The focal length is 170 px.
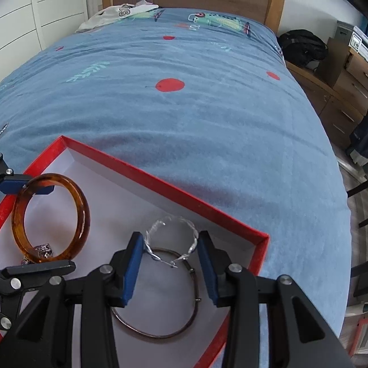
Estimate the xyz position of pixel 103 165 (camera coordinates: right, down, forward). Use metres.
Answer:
(-0.068, -0.017, 0.136)

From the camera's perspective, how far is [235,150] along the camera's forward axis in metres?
0.168

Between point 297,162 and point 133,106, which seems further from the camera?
point 133,106

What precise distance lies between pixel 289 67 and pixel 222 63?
0.929 metres

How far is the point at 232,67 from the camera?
31.2cm

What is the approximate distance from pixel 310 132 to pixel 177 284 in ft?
0.975

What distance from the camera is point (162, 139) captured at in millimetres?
167

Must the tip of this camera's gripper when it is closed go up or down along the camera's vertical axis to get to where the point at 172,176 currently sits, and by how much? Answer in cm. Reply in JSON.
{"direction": "up", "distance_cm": 4.8}

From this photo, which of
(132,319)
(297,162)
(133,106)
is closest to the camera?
(132,319)

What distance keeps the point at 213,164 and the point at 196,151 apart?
0.021 m

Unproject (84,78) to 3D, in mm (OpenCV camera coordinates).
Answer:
(-184, -205, 247)

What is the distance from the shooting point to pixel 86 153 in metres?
0.134

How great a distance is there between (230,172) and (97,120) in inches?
6.37

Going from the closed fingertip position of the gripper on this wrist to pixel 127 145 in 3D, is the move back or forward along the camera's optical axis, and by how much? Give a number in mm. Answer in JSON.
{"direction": "forward", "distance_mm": 34}

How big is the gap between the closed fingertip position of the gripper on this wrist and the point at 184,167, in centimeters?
6.1

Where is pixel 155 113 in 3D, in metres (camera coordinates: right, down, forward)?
(-0.032, -0.083, 0.191)

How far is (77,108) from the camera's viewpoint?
194 mm

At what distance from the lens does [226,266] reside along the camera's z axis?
0.077 meters

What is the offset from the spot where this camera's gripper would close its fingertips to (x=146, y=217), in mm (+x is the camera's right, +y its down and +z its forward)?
(-19, -16, 1)

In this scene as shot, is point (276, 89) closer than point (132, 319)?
No

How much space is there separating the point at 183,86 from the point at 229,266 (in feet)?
0.808

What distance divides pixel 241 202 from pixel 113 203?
0.105 metres

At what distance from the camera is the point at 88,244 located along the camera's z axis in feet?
0.375

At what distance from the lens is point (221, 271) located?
7.4 centimetres

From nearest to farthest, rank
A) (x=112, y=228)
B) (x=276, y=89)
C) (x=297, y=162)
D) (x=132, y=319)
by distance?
1. (x=132, y=319)
2. (x=112, y=228)
3. (x=297, y=162)
4. (x=276, y=89)

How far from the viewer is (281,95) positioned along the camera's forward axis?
27.9 cm

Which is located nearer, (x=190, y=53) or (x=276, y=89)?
(x=276, y=89)
